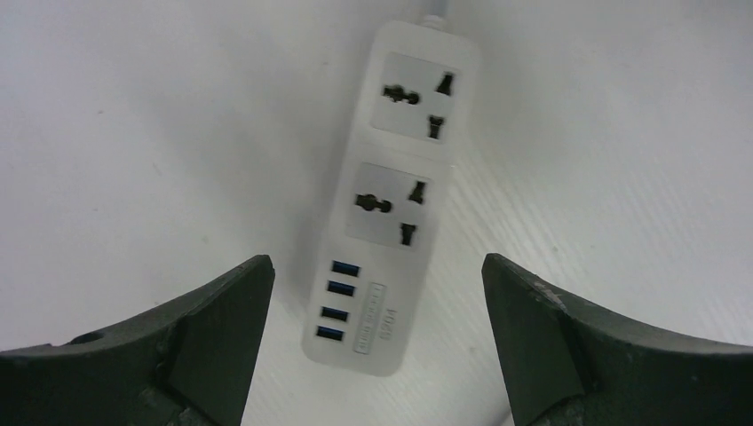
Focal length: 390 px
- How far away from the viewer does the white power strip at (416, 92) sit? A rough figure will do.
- 7 inches
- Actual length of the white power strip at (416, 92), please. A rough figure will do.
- 6 inches
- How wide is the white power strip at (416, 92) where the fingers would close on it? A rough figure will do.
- 2 inches
